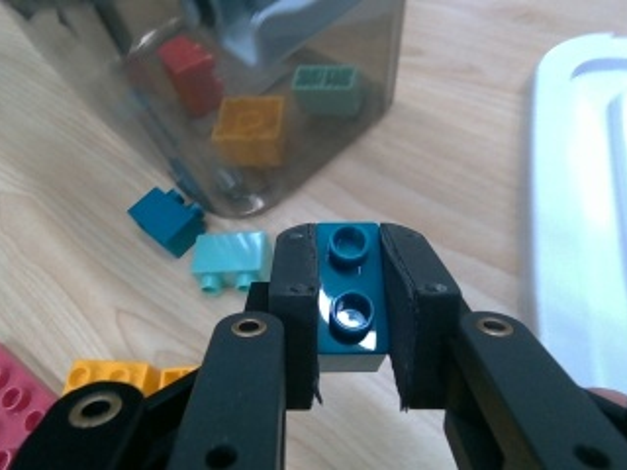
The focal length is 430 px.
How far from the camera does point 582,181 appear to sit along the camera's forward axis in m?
0.184

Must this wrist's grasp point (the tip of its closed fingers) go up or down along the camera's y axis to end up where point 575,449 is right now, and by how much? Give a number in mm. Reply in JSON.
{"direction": "down", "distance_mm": 17}

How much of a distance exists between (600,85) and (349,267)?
19.9 cm

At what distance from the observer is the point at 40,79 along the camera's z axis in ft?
1.025

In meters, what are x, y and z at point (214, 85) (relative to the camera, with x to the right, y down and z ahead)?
(-0.031, -0.047, 0.134)

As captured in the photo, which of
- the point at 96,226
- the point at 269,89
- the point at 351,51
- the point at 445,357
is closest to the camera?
the point at 445,357

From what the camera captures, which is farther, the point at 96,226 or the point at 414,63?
the point at 414,63

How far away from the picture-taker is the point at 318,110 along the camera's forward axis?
0.604ft

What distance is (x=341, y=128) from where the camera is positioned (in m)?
0.206

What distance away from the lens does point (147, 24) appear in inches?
4.13

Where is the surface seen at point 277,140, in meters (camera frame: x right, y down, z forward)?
(-0.015, -0.039, 0.177)

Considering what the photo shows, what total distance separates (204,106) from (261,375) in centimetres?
10.7

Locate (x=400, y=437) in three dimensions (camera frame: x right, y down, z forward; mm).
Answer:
(30, 70, 148)

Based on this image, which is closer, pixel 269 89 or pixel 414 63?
pixel 269 89

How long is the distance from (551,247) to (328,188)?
101mm

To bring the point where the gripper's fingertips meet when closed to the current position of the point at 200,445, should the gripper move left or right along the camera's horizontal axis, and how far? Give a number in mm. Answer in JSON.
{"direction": "left", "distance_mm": 21}

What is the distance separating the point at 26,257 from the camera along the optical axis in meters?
0.220

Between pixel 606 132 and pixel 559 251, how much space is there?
0.249 feet

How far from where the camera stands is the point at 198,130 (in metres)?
0.150

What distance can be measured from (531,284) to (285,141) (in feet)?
0.372

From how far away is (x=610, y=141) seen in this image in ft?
0.634

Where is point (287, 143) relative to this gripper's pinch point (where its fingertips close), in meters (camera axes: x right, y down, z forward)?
(-0.020, -0.046, 0.072)

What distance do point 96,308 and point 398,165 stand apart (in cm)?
16.0

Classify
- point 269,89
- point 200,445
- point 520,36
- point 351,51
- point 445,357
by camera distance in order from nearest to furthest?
point 200,445, point 445,357, point 269,89, point 351,51, point 520,36

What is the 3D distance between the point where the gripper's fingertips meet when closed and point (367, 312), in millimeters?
24

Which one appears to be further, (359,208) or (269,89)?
(359,208)

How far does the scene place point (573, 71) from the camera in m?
0.215
